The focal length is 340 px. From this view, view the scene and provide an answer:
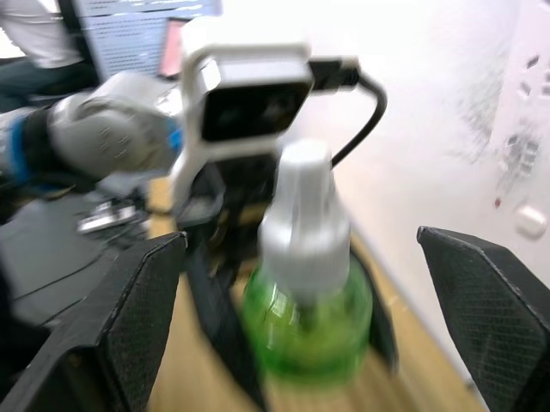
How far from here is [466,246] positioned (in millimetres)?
82

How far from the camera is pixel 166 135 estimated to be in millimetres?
225

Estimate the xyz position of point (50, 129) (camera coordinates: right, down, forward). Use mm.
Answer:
(-152, -50, 225)

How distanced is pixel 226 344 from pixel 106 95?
7.25 inches

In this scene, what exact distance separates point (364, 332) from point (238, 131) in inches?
3.54

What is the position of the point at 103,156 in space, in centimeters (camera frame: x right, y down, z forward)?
(-11.6, -3.2, 22.7)

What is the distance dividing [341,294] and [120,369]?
0.068 meters

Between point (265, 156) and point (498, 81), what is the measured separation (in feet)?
0.564

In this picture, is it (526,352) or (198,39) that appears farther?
(198,39)

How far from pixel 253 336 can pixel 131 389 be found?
0.055 m

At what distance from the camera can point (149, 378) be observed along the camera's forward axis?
7.2cm

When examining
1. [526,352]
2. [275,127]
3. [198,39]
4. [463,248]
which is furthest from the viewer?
[275,127]

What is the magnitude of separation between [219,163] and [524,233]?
21.2 centimetres

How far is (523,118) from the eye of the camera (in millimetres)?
210

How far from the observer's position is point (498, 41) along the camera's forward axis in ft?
0.697

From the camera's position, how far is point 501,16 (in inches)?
8.11

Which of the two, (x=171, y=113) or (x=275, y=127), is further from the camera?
(x=171, y=113)

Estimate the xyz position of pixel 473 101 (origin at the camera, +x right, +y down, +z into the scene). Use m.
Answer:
(0.145, -0.075, 0.244)

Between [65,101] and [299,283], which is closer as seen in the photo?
[299,283]

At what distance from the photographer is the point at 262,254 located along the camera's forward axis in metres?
0.108

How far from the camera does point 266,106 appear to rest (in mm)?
128

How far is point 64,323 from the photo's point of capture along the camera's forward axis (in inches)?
2.45

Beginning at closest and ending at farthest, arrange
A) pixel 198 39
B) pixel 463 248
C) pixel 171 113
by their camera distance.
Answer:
pixel 463 248 → pixel 198 39 → pixel 171 113
